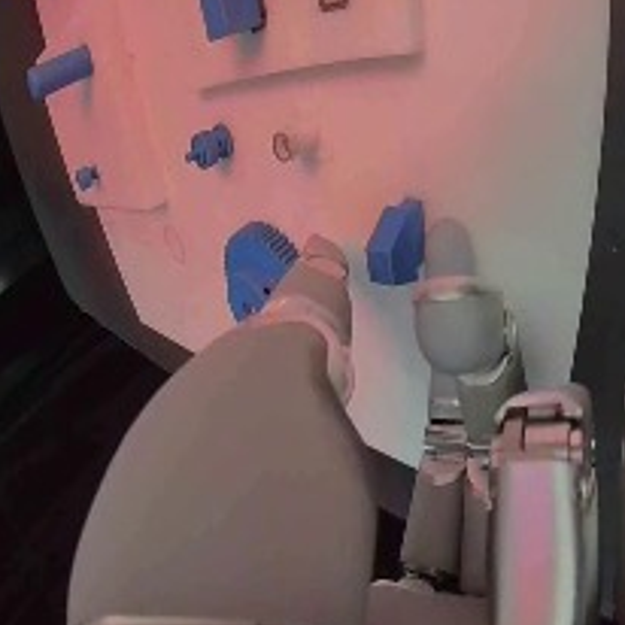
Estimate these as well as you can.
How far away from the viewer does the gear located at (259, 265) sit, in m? Approximately 0.193m.
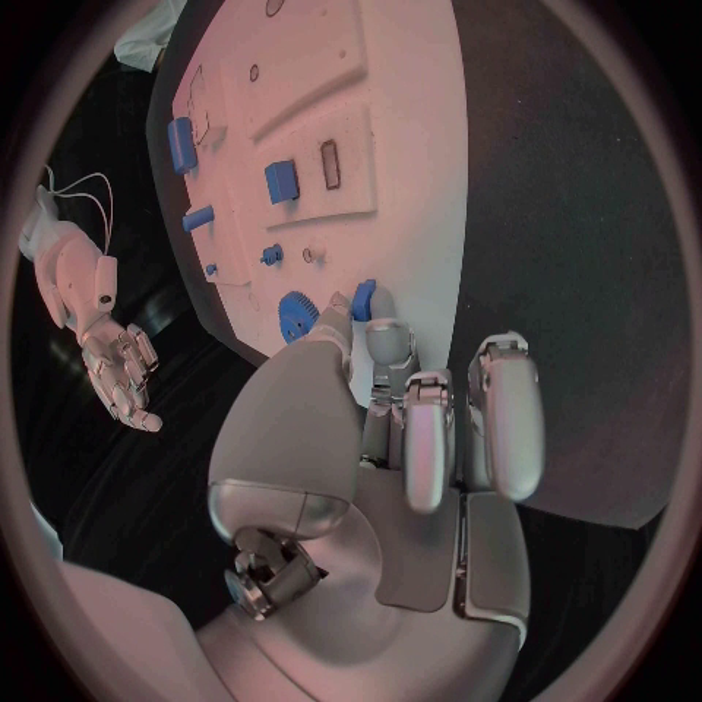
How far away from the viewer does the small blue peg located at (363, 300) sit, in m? Approximately 0.126m.
